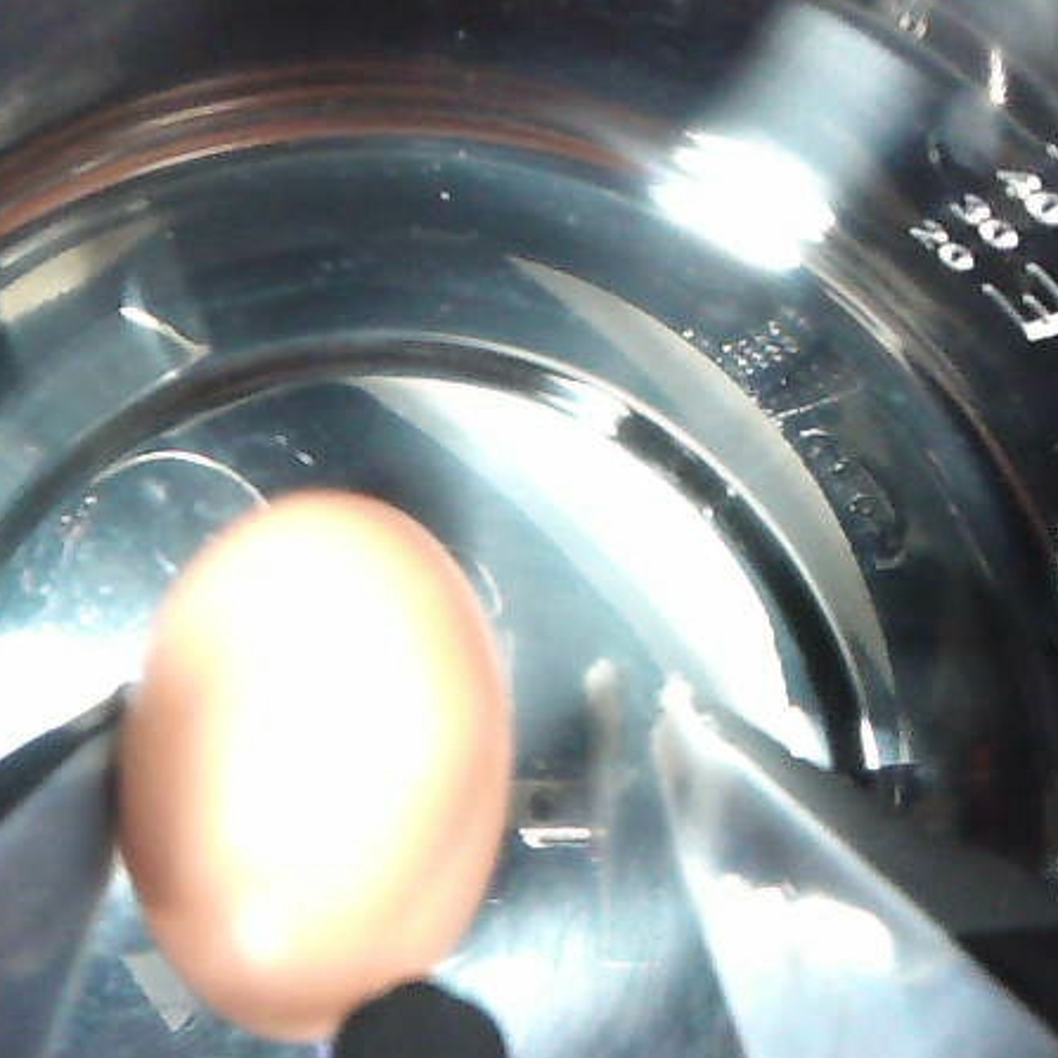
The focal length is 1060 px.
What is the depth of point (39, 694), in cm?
15.9
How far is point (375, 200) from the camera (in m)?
0.14
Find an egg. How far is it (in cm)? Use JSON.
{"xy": [318, 727], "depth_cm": 10.3}
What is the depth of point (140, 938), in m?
0.16
